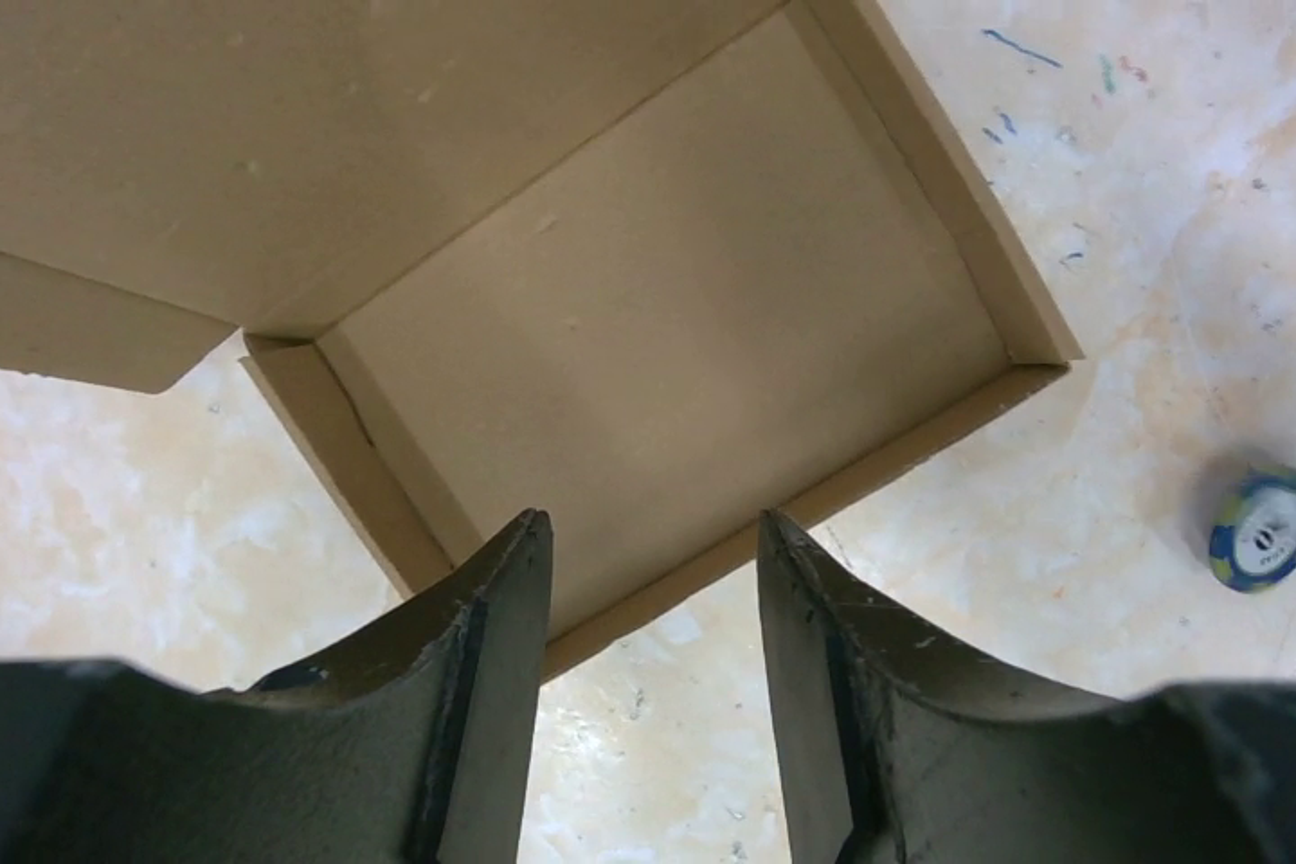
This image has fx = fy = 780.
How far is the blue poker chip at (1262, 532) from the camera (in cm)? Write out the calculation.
Physical size ≈ 4.0 cm
Opposite edges: (1234, 589), (1293, 470)
Size in pixels = √((1293 − 1234)² + (589 − 470)²) = 133 px
Distance = focal length × physical size / size in pixels = 780 × 4.0 / 133 = 23.5 cm
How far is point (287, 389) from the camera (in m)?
0.235
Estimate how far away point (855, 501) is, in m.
0.226
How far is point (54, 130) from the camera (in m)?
0.132
